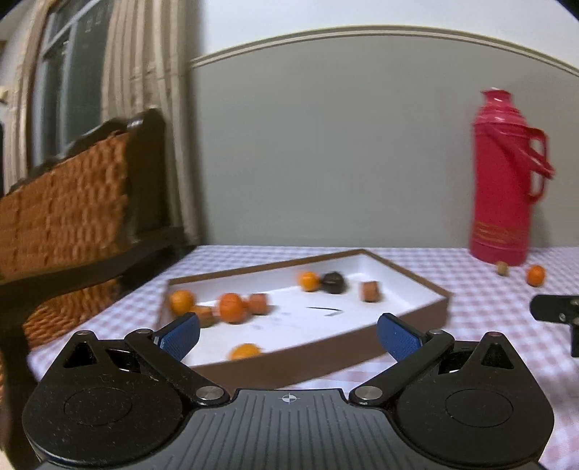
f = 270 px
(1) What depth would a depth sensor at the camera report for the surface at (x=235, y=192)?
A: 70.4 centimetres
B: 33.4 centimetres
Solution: A
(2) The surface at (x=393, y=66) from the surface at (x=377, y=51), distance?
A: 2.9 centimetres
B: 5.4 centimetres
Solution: B
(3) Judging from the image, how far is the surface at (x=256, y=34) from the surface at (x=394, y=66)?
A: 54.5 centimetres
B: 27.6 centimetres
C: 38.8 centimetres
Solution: C
